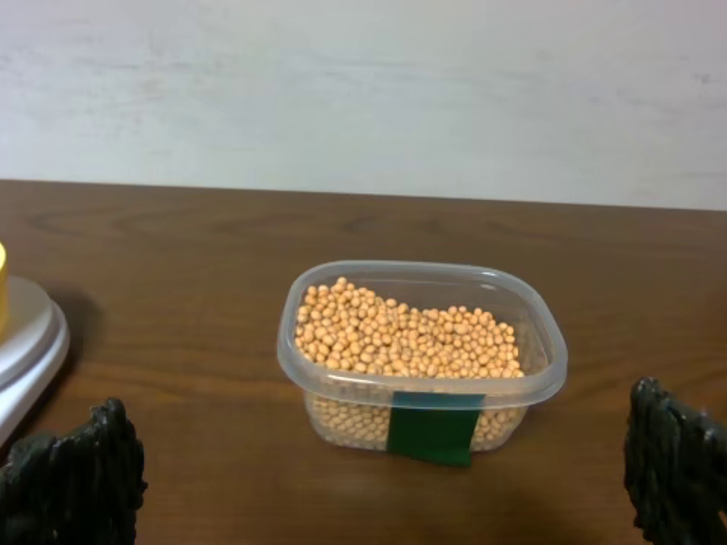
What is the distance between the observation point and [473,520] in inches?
10.28

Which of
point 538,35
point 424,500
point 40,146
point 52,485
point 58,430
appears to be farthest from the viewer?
point 40,146

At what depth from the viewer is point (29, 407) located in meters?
0.293

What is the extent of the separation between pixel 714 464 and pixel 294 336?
0.223 meters

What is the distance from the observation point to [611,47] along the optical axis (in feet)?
1.763

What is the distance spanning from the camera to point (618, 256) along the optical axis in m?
0.520

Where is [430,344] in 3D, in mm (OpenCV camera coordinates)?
(41, 44, 301)

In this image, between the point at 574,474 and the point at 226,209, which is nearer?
the point at 574,474

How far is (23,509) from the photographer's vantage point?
0.226 ft

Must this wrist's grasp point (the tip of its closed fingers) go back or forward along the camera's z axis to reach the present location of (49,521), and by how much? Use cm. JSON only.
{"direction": "back", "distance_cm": 2.2}

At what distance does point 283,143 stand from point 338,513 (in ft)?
1.436

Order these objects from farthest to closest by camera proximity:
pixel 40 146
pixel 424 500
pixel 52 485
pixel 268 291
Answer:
pixel 40 146 → pixel 268 291 → pixel 424 500 → pixel 52 485

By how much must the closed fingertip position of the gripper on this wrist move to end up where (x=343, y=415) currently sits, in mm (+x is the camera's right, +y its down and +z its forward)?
(-12, 44, 173)

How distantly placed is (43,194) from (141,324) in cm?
30.5

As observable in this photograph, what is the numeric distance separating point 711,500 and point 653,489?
11 mm

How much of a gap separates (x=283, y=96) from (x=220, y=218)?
0.157m

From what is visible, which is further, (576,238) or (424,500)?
(576,238)

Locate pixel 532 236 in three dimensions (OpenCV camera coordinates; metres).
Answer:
(0.189, -0.040, 0.547)

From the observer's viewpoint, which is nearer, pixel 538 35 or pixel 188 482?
pixel 188 482

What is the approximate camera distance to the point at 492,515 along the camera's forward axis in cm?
26.3

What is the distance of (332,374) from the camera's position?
245 mm

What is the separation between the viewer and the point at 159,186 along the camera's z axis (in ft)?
1.990

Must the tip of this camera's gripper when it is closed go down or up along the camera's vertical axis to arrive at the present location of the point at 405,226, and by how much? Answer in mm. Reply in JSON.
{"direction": "up", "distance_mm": 86}

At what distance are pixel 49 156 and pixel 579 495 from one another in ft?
2.103

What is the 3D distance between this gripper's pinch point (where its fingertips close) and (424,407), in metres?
0.158

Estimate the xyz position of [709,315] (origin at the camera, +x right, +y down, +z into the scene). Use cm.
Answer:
(31.2, 3.9, 43.5)

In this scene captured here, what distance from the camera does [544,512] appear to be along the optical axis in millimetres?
267
